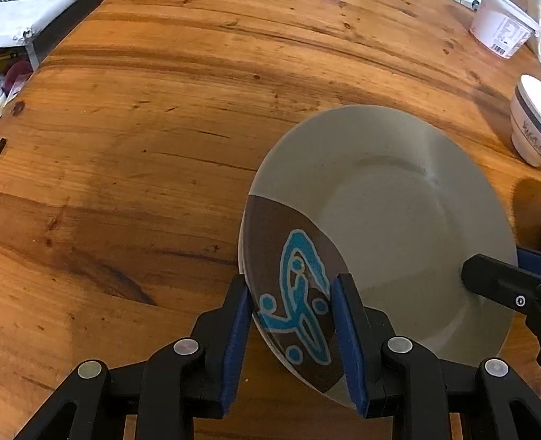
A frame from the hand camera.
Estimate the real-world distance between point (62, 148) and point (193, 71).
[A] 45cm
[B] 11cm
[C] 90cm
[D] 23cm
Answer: B
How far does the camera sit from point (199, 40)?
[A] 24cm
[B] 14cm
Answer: A
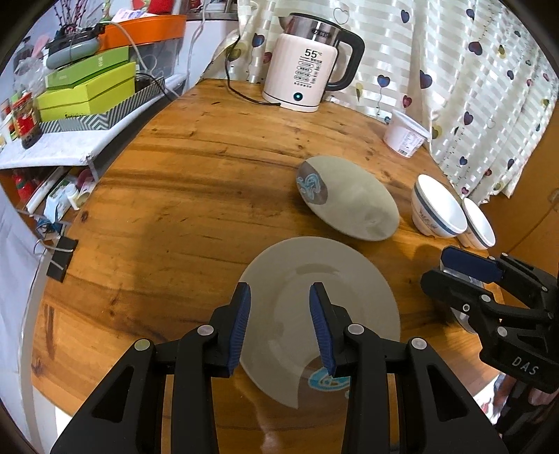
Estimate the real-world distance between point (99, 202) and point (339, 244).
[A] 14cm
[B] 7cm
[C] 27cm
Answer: C
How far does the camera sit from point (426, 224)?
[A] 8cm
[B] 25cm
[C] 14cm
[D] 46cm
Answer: B
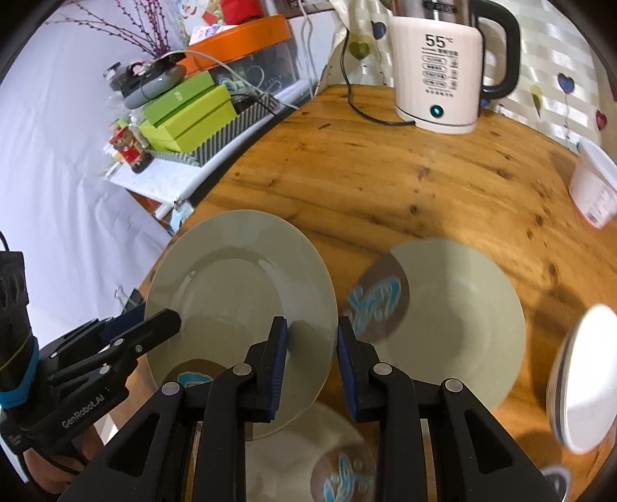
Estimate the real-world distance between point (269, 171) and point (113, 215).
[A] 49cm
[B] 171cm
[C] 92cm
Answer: C
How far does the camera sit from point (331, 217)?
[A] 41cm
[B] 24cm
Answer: B
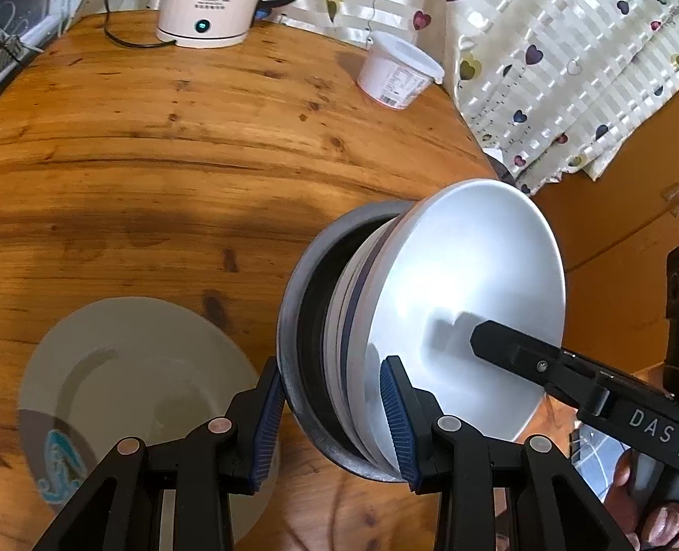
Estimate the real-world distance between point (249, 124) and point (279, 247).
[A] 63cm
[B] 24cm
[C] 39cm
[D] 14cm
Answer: D
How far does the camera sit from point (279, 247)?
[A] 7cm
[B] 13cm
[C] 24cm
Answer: C
